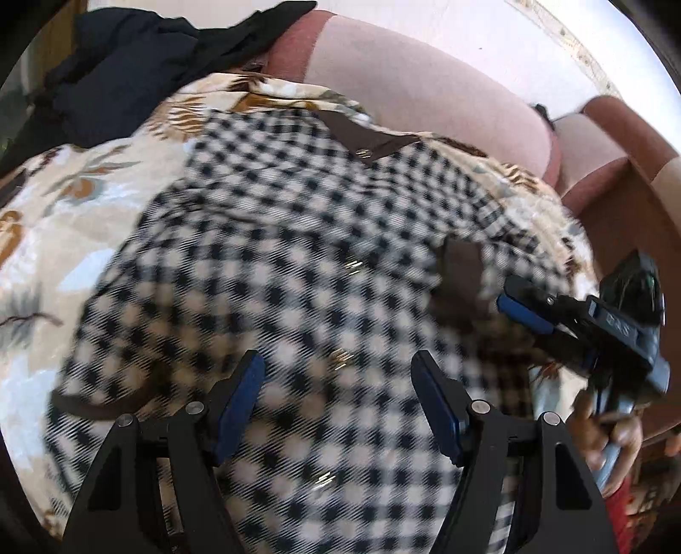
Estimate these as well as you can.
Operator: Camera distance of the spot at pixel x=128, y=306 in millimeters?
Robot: about 146 mm
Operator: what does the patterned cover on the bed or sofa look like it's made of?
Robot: it looks like it's made of soft fabric.
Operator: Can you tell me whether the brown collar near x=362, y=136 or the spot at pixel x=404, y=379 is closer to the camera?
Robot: the spot at pixel x=404, y=379
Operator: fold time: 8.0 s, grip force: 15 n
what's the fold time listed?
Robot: the fold time is 8.0 s.
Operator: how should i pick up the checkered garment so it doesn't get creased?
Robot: lift it gently by both shoulders
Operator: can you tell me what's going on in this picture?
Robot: a black and white checkered garment with brown trim is spread out on a floral cover in front of pink cushions, with black gripper fingers in the foreground and a hand holding another gripper on the right.
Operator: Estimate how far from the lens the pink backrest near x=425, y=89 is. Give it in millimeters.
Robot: about 406 mm
